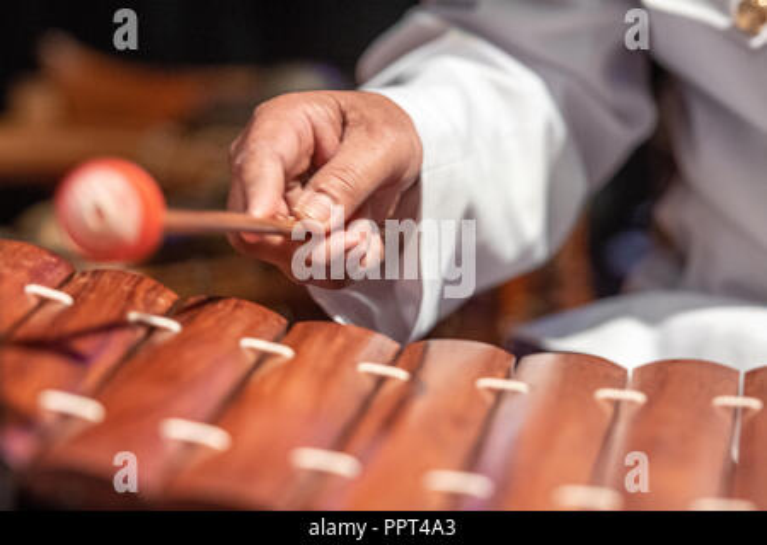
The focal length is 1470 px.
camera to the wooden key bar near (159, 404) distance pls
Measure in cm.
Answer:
I'd say 80.6cm.
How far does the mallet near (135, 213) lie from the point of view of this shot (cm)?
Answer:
Maybe 78.6cm.
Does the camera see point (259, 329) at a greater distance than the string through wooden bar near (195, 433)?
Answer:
yep
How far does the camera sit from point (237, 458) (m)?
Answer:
I'd estimate 0.780m.
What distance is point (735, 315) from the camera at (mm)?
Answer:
1193mm from the camera.
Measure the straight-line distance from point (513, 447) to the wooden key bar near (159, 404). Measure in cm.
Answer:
19.9cm
